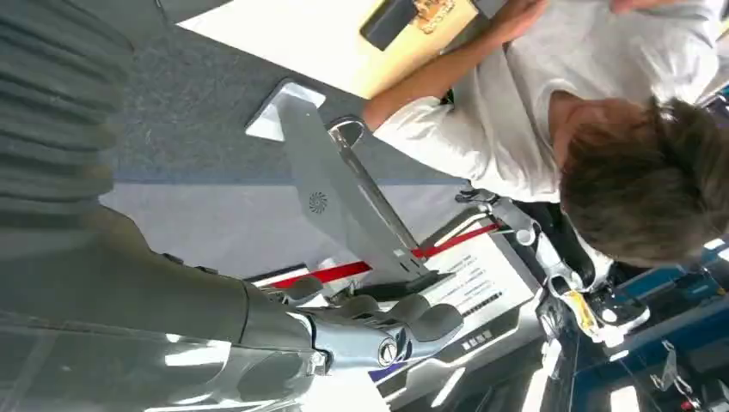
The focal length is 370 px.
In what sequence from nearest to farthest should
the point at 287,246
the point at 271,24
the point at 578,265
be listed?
1. the point at 271,24
2. the point at 578,265
3. the point at 287,246

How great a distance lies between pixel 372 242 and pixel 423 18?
0.98m

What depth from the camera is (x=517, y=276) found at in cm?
558.6

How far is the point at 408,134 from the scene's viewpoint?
588 millimetres

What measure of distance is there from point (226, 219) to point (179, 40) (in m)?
1.30

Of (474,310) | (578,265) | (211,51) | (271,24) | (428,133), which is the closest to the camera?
(271,24)

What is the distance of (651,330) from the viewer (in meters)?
3.31

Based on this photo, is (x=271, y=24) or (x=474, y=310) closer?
(x=271, y=24)

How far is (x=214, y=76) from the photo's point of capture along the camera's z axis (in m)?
1.33

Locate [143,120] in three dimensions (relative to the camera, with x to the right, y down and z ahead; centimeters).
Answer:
(-80.0, -31.9, 133.1)

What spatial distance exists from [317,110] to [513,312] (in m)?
4.75

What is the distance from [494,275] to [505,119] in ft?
17.62

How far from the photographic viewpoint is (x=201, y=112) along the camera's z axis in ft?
4.76

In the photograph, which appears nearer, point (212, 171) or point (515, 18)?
point (515, 18)

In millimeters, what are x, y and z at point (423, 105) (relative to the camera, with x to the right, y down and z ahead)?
(92, -163, 584)

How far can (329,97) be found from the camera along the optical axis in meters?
1.82

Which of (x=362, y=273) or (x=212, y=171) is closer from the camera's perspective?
(x=362, y=273)

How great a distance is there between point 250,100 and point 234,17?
49.71 inches

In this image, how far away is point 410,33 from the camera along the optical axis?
51.6cm

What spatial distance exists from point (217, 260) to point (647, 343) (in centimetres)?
375.5

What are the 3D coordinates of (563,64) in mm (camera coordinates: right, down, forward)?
(312, -227, 580)

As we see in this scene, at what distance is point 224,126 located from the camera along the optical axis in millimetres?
1586

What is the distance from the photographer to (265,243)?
2867 millimetres
